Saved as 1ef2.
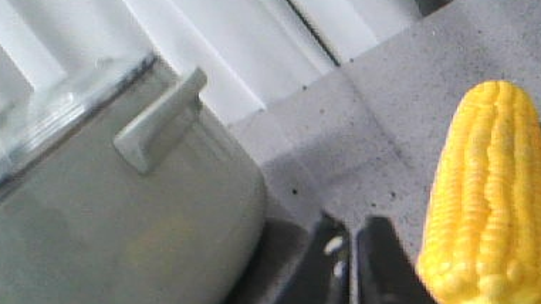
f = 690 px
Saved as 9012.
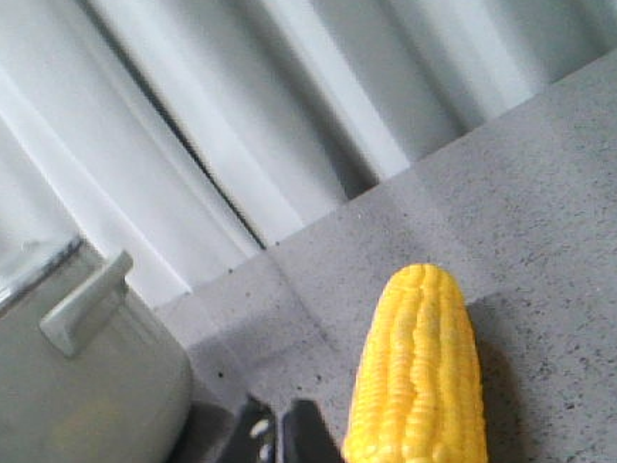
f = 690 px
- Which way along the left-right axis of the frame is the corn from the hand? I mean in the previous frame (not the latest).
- right
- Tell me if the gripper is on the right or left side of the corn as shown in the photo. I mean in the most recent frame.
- left
